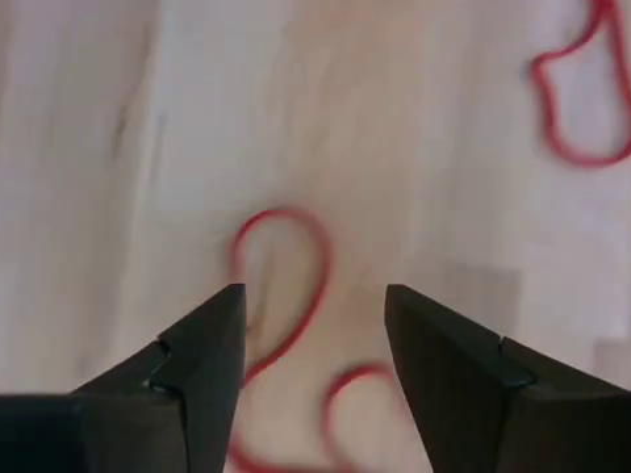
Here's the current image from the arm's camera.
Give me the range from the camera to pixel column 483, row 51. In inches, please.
6.1 inches.

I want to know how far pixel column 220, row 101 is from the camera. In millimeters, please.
138 millimeters.

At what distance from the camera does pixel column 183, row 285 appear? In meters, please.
0.135 meters.

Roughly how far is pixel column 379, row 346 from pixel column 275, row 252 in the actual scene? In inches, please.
1.8 inches.

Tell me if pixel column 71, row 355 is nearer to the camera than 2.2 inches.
No.

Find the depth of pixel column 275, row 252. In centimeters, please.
14.0 centimeters.

